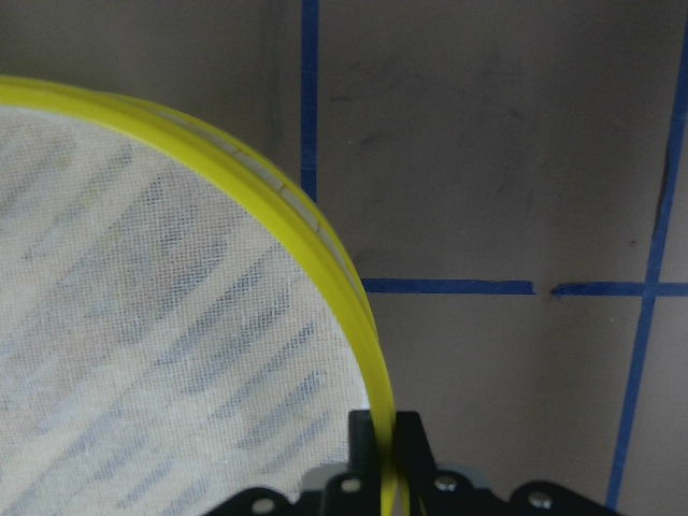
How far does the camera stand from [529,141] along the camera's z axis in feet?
1.032

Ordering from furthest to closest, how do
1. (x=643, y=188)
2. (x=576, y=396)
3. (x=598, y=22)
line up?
(x=576, y=396)
(x=643, y=188)
(x=598, y=22)

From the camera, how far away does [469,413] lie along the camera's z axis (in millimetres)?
360

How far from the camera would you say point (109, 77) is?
0.964ft

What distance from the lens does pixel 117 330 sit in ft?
0.556

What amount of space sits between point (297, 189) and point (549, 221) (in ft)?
0.769

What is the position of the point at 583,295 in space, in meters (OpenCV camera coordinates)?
(0.160, 0.028, 0.342)

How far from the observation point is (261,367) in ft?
0.559

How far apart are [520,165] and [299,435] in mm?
227

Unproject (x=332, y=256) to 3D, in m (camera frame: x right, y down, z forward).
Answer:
(-0.005, 0.000, 0.130)

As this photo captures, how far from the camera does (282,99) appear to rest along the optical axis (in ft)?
0.989

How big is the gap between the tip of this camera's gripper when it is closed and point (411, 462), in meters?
0.036

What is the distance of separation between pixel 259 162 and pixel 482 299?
238 mm

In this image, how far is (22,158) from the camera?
153 millimetres

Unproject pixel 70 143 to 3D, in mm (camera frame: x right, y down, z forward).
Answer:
(-85, -34, 151)

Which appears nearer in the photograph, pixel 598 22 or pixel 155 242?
pixel 155 242

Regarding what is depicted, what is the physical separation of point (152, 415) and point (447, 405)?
236 mm

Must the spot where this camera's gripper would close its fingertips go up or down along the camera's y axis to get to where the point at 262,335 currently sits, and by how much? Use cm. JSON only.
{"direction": "up", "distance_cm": 3.3}

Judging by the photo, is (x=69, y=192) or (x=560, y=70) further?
(x=560, y=70)

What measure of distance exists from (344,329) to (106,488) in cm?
11.9

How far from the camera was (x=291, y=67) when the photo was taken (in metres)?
0.297

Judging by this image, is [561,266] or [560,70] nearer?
[560,70]

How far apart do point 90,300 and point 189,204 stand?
0.163ft

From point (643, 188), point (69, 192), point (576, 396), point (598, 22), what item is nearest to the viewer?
point (69, 192)

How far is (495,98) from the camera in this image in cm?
30.7

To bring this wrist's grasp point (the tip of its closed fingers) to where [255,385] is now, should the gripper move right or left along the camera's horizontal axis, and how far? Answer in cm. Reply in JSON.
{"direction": "left", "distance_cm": 4.4}

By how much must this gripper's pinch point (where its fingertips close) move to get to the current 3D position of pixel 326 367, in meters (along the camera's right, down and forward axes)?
(-0.019, -0.022, 0.008)
